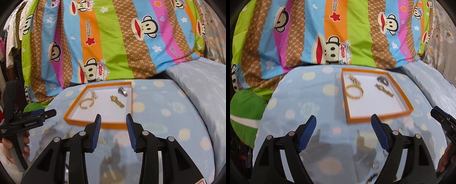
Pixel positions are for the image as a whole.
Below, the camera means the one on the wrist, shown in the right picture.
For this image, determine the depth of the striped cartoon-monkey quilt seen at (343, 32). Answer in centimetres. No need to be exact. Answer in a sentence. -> The camera sees the striped cartoon-monkey quilt seen at (343, 32) at a depth of 39 centimetres.
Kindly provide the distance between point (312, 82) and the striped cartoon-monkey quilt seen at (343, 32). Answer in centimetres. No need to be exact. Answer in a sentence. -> The real-world distance between point (312, 82) and the striped cartoon-monkey quilt seen at (343, 32) is approximately 32 centimetres.
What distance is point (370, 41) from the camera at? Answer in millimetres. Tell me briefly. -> The distance between the lens and point (370, 41) is 426 millimetres.
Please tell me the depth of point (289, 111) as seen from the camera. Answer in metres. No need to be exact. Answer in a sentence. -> The estimated depth of point (289, 111) from the camera is 0.20 metres.
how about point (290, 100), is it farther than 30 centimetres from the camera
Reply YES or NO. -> NO.
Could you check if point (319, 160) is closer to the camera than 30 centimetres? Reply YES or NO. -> YES.
